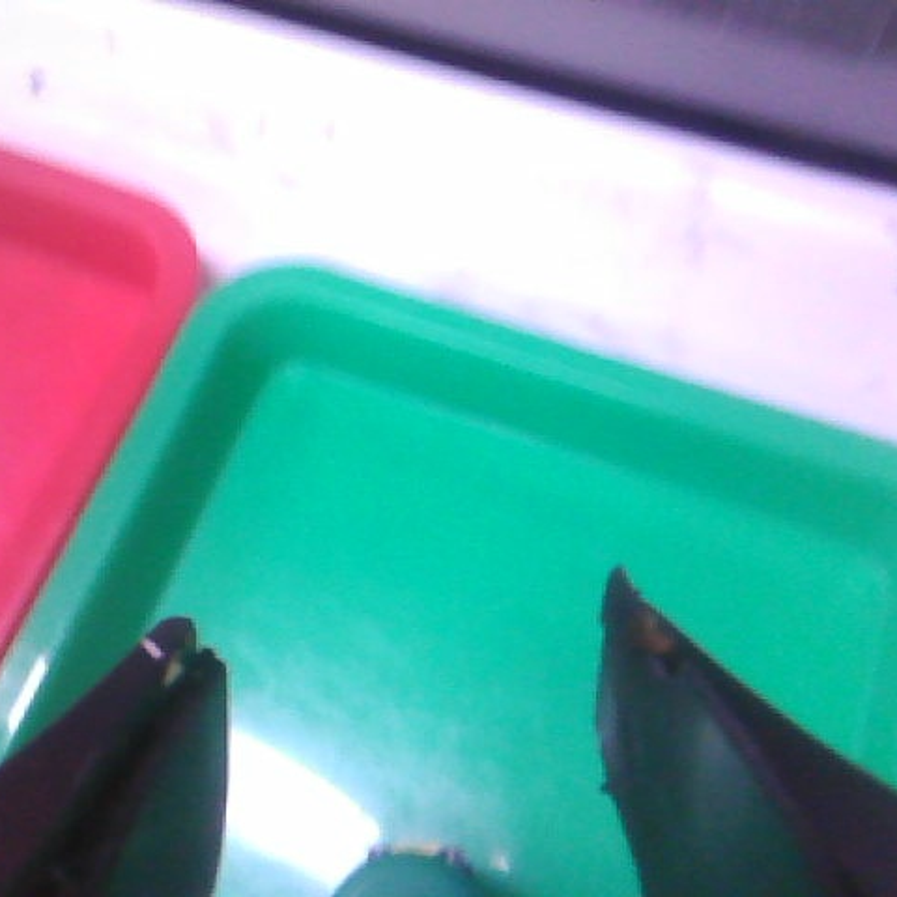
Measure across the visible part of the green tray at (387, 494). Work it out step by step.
Physical span ≈ 15.0 cm
Opposite edges: (448, 844), (599, 359)
Apparent span = √((599 − 448)² + (844 − 359)²) = 508 px
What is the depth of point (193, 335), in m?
0.303
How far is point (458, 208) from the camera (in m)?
0.357
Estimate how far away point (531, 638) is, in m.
0.285
